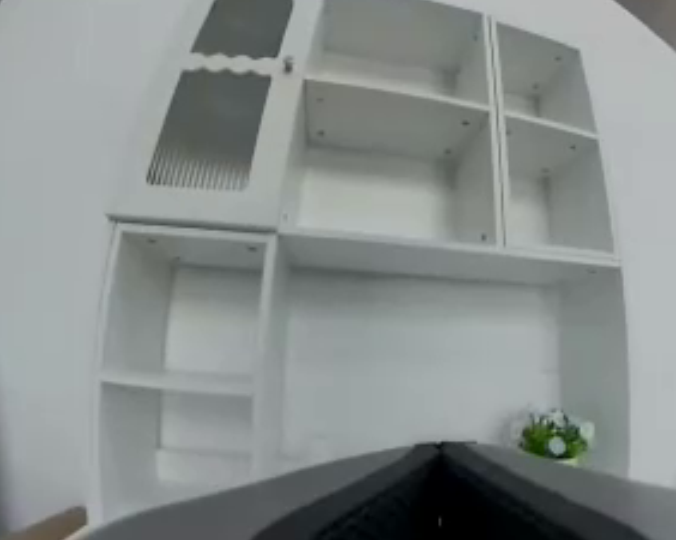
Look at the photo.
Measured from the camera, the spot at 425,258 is 674 mm away.
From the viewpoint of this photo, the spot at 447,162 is 891 mm away.
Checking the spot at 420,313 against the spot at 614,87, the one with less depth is the spot at 420,313.
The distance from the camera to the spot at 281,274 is 686 mm.
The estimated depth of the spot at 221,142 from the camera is 621 mm.
